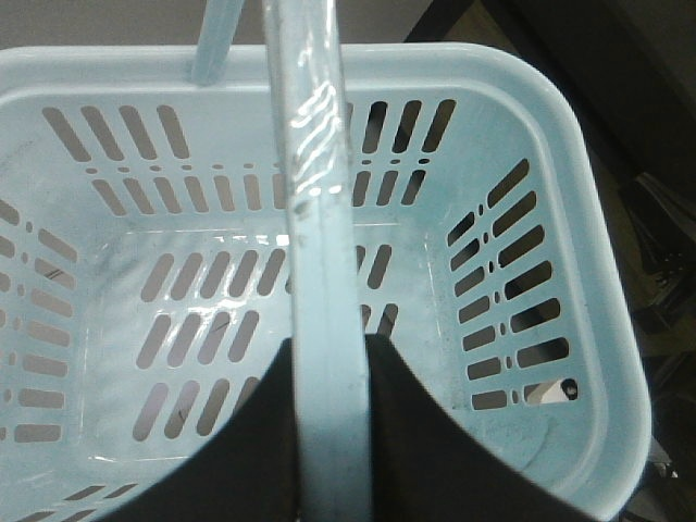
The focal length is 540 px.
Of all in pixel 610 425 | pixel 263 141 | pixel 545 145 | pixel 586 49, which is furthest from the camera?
pixel 586 49

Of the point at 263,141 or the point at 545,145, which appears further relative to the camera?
the point at 263,141

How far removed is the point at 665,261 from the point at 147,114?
358 mm

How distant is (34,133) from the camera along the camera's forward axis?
0.806ft

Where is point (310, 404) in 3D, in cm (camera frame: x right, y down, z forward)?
(-0.4, 2.7, 8.8)

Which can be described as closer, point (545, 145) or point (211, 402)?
point (545, 145)

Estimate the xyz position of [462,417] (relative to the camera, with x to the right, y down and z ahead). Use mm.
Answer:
(76, 106, 317)

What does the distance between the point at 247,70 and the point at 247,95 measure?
12 mm

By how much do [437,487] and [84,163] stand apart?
0.263 meters

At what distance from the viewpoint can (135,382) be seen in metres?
0.326

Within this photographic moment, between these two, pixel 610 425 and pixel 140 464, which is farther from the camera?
pixel 140 464

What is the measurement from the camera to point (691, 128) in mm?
818

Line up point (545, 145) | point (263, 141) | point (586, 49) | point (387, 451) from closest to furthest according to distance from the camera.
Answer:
1. point (387, 451)
2. point (545, 145)
3. point (263, 141)
4. point (586, 49)

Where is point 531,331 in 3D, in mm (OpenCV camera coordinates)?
(94, 45, 257)

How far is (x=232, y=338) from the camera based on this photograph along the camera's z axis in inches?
13.30

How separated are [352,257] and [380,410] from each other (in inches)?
1.11

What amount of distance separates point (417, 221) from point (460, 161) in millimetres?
80

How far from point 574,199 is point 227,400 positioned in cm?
22.7

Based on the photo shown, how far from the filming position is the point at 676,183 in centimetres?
89.6

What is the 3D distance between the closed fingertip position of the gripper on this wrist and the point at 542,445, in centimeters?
14.5

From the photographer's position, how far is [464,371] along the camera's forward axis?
1.046ft

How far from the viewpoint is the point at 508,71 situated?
9.16 inches

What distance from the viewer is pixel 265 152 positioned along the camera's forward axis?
0.945 feet

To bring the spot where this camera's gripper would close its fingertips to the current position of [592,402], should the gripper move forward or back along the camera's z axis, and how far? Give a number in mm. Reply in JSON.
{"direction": "forward", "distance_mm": 83}

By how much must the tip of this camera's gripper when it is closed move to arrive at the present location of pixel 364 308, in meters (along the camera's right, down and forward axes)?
(0.020, 0.017, 0.234)

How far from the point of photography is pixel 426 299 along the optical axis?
350 mm

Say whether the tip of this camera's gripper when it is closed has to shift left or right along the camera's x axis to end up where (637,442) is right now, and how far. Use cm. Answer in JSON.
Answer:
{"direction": "right", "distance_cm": 10.3}
